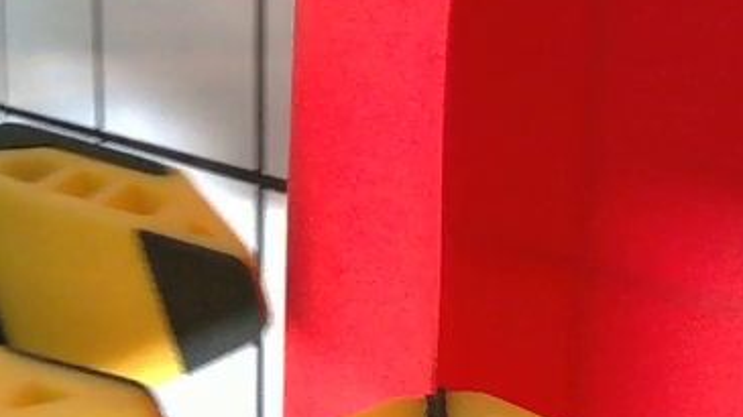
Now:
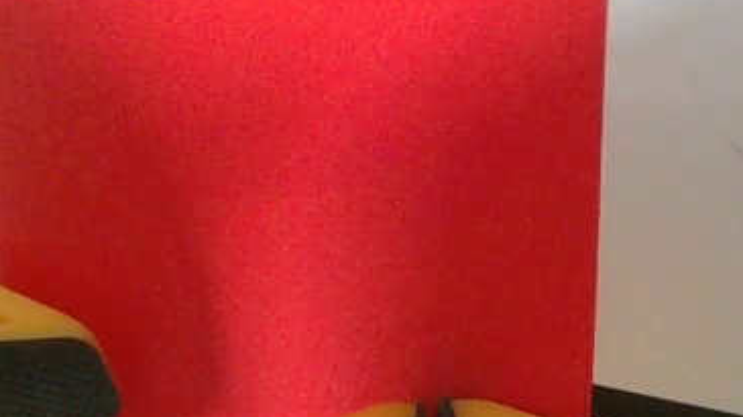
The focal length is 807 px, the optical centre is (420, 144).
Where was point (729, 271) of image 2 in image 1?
out of view
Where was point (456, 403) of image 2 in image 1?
on the gripper
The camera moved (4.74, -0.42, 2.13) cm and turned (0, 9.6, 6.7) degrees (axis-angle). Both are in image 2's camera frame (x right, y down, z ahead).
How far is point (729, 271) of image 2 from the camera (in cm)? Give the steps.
Same point in image 1: out of view, so can't triangulate
Depth ≈ 7.2 cm
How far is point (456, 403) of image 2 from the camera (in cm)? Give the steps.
Same point in image 1: it moves with the camera, so can't triangulate
Depth ≈ 8.6 cm
